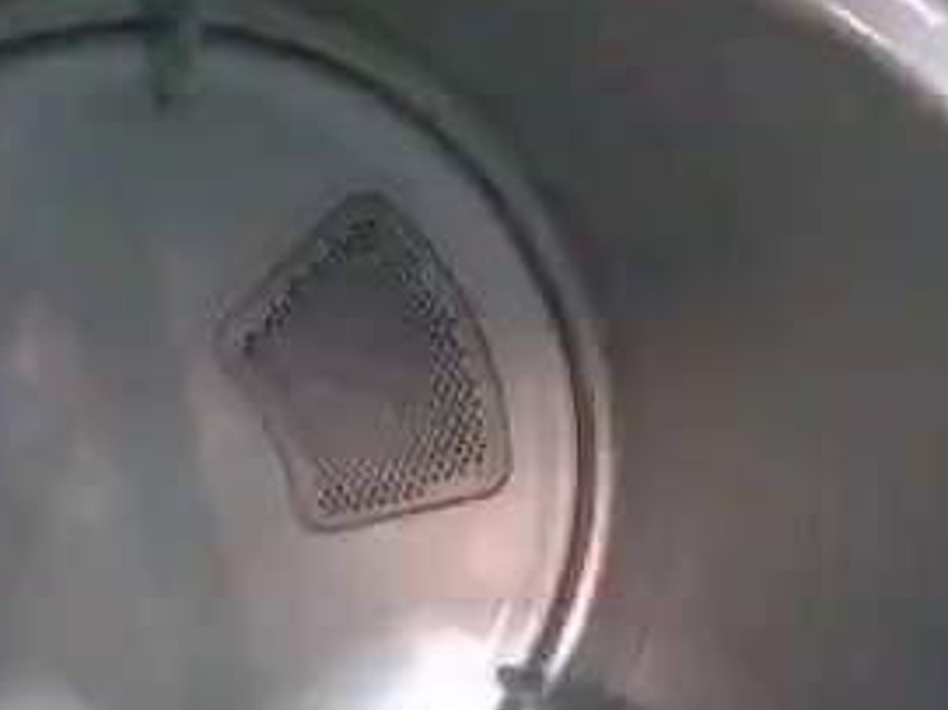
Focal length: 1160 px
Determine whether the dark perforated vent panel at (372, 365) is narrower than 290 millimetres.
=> Yes.
